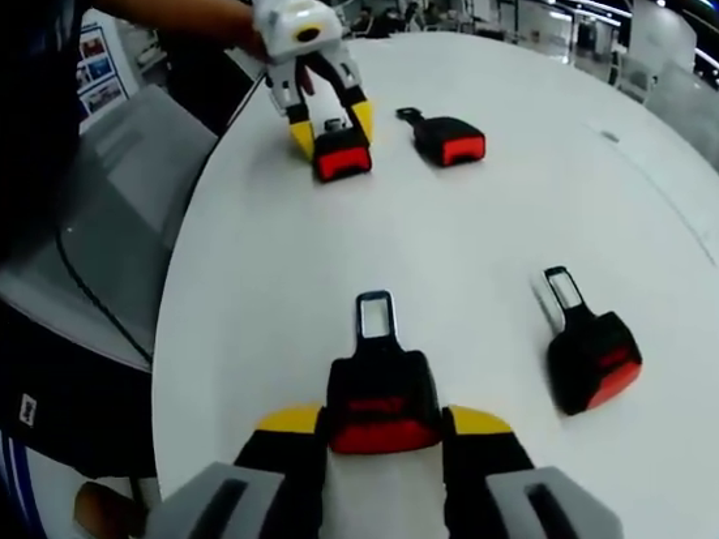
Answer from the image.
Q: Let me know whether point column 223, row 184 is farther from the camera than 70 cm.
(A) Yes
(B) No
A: (B) No
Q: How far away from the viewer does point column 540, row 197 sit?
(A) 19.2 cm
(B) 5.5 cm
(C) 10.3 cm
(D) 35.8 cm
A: (A) 19.2 cm
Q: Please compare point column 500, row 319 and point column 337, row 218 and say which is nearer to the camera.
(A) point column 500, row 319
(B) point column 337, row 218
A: (A) point column 500, row 319
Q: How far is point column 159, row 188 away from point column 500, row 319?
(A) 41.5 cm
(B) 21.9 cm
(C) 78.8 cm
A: (A) 41.5 cm
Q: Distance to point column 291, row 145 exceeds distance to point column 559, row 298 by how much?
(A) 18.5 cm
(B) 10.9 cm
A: (A) 18.5 cm
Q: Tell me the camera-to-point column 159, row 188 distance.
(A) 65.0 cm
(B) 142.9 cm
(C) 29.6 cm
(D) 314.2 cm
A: (C) 29.6 cm
